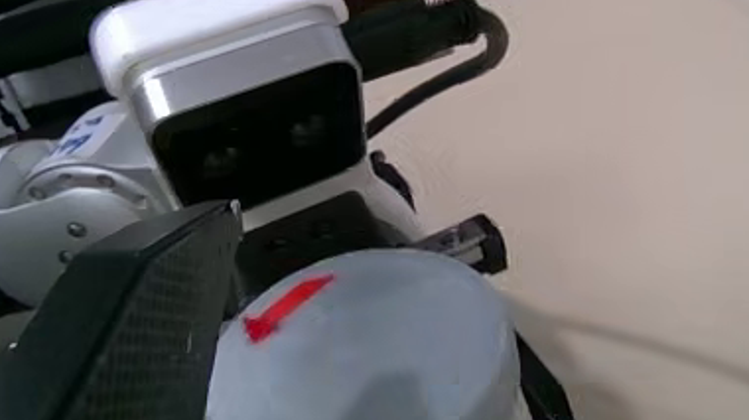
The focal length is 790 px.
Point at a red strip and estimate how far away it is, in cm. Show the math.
Position in the image: (265, 326)
Edge pixels: (247, 333), (334, 278)
Span in pixels = √((334 - 247)² + (333 - 278)²) = 103 px
Real span ≈ 1.7 cm
Depth = focal length × real span / span in pixels = 790 × 1.7 / 103 = 13.0 cm
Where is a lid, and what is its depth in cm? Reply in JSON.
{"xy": [365, 381], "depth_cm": 12.2}
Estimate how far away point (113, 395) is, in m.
0.065
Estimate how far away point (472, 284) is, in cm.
13.6
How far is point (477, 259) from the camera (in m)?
0.193
